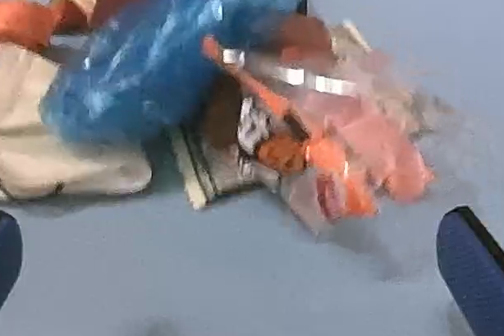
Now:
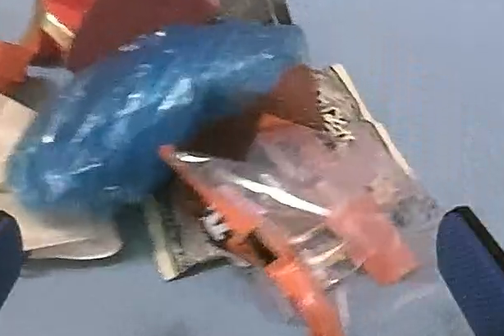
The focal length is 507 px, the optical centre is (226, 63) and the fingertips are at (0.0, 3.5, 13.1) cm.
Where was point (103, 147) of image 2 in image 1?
[140, 66]
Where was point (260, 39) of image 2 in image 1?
out of view
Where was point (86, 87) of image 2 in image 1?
[119, 20]
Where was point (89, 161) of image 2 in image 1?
[127, 79]
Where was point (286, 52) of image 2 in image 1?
out of view
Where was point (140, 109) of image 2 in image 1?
[175, 28]
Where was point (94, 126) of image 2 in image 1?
[131, 47]
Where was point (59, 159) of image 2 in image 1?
[97, 82]
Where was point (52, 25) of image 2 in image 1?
out of view
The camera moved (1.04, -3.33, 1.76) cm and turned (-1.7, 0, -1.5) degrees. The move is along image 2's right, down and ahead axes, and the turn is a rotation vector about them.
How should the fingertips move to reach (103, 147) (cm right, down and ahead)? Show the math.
Match in image 1: (140, 66)
Lens distortion: small
With the camera's turn undone = (140, 66) rotated by (1.7, 0, 1.5) degrees = (140, 49)
Disparity in y = 49 - 147 = -98 px
Pixels from centre = 49 - 63 = -14 px
Depth = (focal length · move down - pixels from centre · move ahead) / disparity = (507 · (-3.33) - (-14) · 1.76) / (-98) = (-1688.31 - (-24.64)) / (-98) = -1663.67 / (-98) = 17.0 cm
Right of the camera ≈ -4.3 cm
Down from the camera ≈ 2.9 cm
From the fingertips = (right, down, depth) - fingertips = (-4.3, 2.9, 17.0) - (0.0, 3.5, 13.1) = (-4.3, -0.6, 3.9) cm
If I closed now, would that point be between the fingertips? no
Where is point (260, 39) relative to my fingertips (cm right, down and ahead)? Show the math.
Match in image 1: out of view, so can't triangulate
Estimated depth ≈ 16.8 cm
Right of the camera = (x - centre x) · depth / focal length = (260 - 226) · 16.8 / 507 = 1.1 cm
Down from the camera = (y - centre y) · depth / focal length = (39 - 63) · 16.8 / 507 = -0.8 cm
From the fingertips = (right, down, depth) - fingertips = (1.1, -0.8, 16.8) - (0.0, 3.5, 13.1) = (1.1, -4.3, 3.7) cm
If I closed now, would that point be between the fingertips? no
